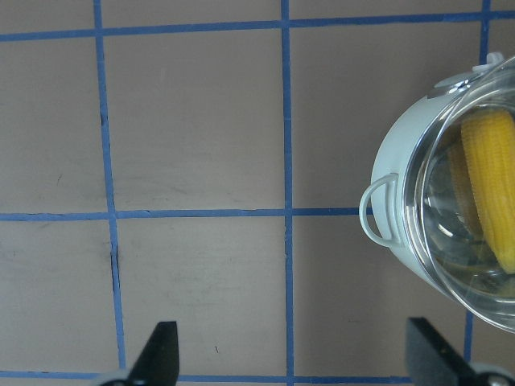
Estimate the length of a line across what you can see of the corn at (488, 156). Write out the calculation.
True size: about 14.7 cm
Edges: (488, 109), (488, 243)
Size in pixels = 243 - 109 = 134 px
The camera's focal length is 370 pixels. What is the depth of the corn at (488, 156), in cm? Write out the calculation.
Distance = focal length * true size / size in pixels = 370 * 14.7 / 134 = 40.6 cm
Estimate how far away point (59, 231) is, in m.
0.52
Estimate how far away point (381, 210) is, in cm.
40.2
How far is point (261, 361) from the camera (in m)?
0.52
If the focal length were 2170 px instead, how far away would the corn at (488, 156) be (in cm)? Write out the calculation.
Distance = focal length * true size / size in pixels = 2170 * 14.7 / 134 = 238.1 cm
